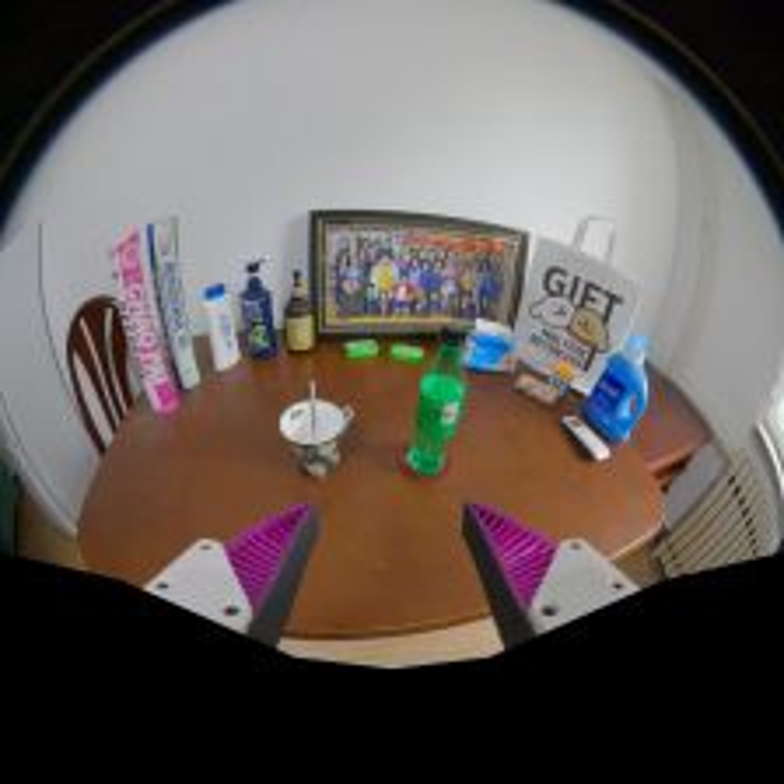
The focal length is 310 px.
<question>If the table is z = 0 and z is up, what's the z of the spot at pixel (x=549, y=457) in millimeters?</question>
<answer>0 mm.</answer>
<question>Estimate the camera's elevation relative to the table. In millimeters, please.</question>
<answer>394 mm.</answer>
